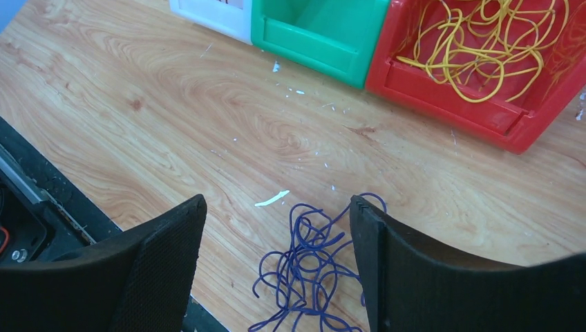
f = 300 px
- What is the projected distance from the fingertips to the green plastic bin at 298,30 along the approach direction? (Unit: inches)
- 6.7 inches in the pointing direction.
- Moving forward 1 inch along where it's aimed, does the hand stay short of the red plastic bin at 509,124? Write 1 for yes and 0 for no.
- 1
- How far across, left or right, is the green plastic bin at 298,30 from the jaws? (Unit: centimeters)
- 1.2 centimeters right to line up with the green plastic bin at 298,30.
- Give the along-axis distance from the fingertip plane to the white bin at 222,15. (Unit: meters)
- Still 0.217 meters.
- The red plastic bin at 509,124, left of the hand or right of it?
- I'd say right.
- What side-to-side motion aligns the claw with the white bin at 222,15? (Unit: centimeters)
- 6.1 centimeters left, roughly.
